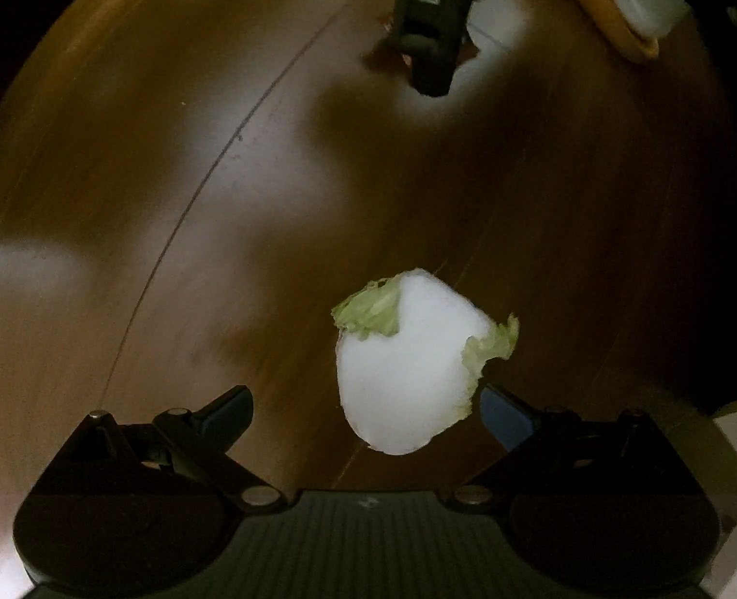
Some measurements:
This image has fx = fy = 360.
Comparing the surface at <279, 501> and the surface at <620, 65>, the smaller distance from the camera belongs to the surface at <279, 501>.
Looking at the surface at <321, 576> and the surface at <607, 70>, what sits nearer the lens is the surface at <321, 576>.
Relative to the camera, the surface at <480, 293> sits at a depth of 194 mm.
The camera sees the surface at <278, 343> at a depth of 176 mm.
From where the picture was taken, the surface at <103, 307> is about 159 mm away.
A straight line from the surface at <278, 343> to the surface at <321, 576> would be 142 mm long.
